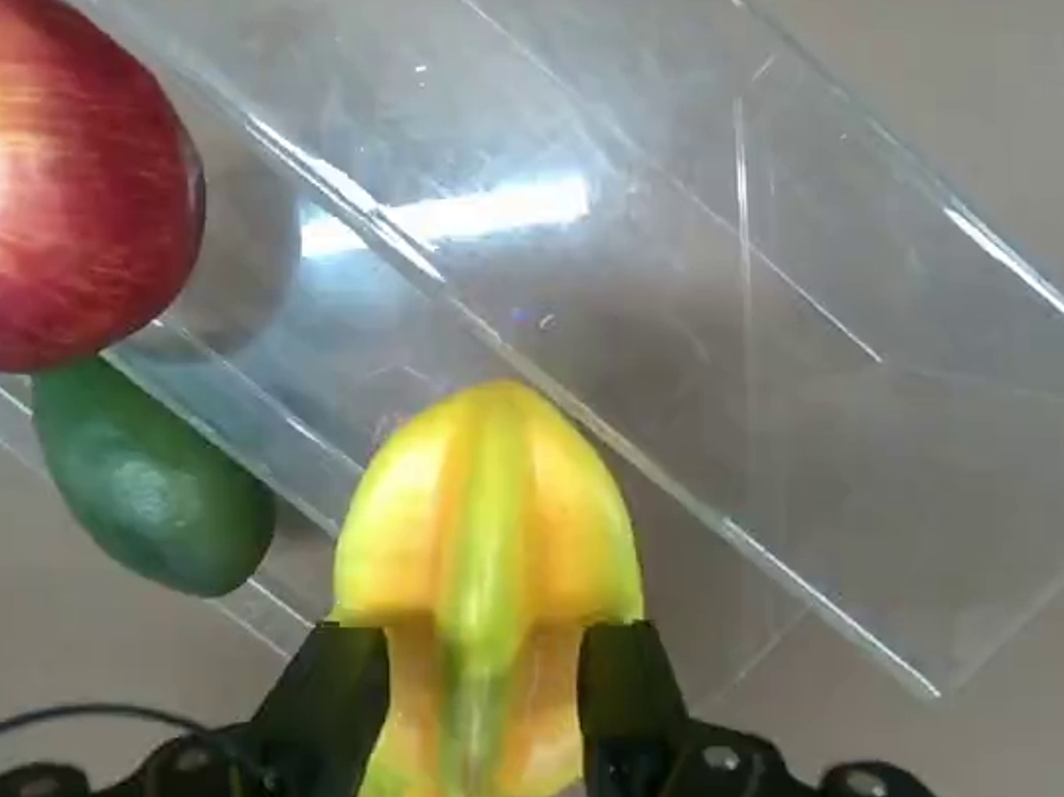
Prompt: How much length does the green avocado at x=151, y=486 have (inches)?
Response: 3.4 inches

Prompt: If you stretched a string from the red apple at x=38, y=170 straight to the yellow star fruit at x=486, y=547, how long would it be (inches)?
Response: 4.2 inches

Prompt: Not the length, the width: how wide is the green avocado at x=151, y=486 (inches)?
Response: 1.8 inches

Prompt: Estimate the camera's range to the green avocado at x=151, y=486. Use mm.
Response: 225 millimeters

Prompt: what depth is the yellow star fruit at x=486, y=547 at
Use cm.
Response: 14.8 centimeters

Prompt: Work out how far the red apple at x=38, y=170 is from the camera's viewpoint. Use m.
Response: 0.135 meters

